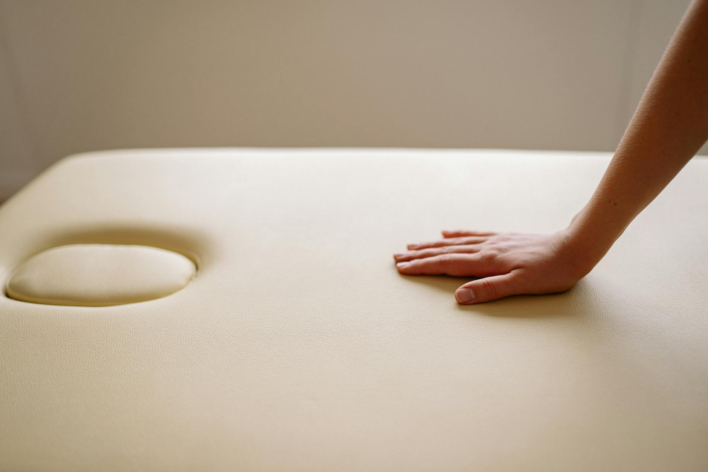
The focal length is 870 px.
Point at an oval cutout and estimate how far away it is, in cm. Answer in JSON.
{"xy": [99, 275], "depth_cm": 85.5}
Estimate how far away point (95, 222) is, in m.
0.952
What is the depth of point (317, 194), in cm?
98.7
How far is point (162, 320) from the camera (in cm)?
77.8
